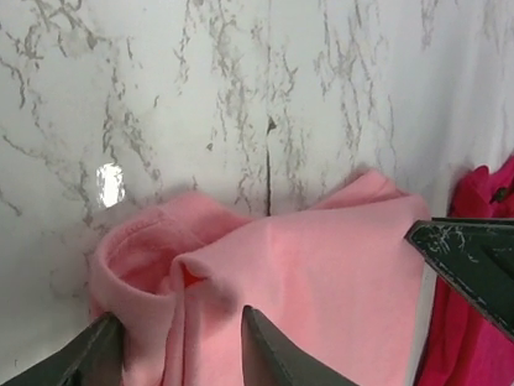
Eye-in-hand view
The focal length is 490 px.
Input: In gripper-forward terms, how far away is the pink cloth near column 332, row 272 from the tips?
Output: 5.3cm
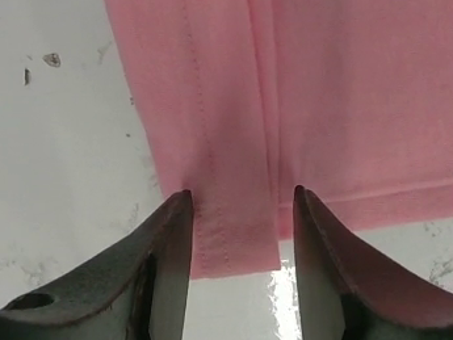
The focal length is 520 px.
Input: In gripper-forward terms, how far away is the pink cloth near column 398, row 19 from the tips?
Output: 2.5cm
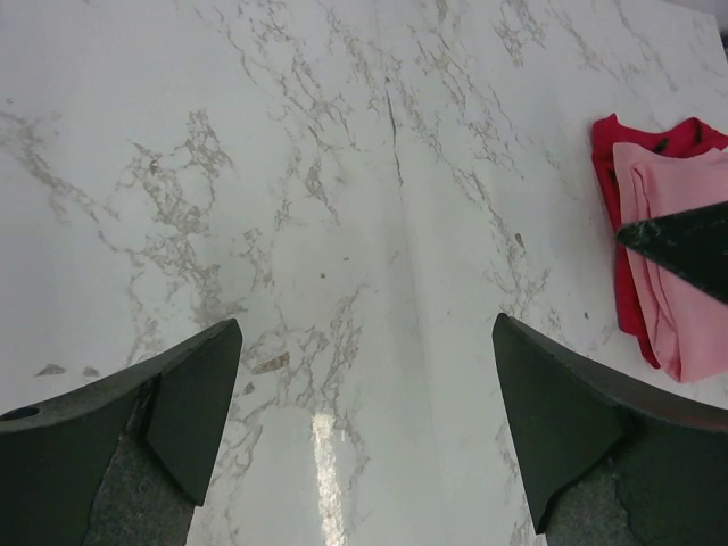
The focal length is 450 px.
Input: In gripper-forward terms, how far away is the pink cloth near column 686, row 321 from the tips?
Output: 12.9cm
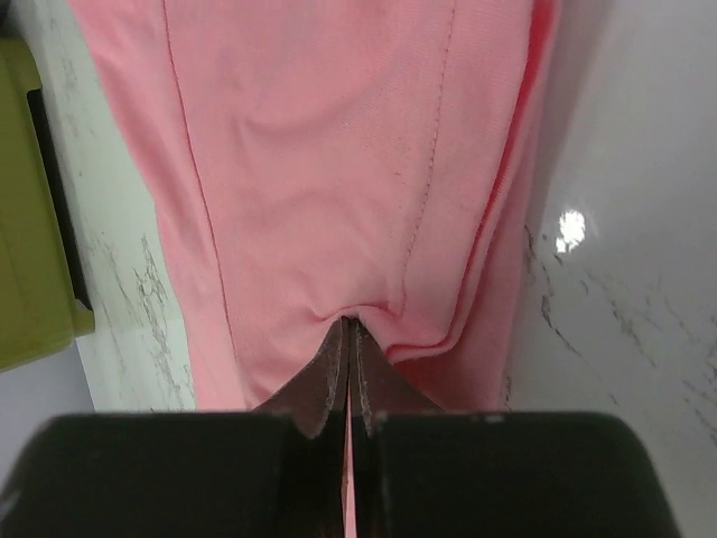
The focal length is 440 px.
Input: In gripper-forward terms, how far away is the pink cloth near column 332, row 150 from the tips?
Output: 4.0cm
